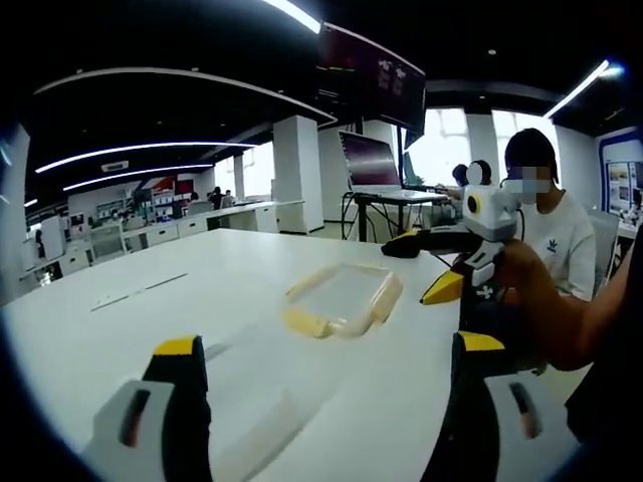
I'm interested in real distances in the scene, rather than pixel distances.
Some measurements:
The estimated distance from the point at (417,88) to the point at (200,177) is 265.8 in.
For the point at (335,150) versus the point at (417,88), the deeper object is the point at (335,150).
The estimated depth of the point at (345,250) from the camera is 22.9 in.
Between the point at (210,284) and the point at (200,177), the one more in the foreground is the point at (210,284).
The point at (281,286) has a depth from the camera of 15.2 in.
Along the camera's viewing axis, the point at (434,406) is 4.7 in out.
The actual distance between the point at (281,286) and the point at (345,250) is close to 9.6 in.
